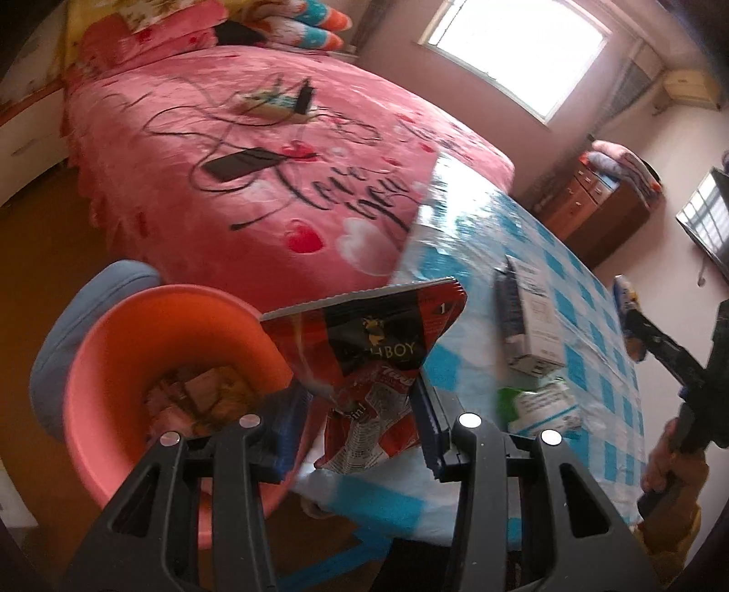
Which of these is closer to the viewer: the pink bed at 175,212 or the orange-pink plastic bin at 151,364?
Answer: orange-pink plastic bin
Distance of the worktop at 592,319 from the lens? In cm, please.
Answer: 37.7
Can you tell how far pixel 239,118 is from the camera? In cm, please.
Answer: 48.0
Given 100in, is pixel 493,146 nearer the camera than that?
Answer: yes
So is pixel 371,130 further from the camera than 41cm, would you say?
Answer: yes
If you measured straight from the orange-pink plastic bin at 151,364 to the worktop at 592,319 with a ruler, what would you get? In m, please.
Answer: 0.675
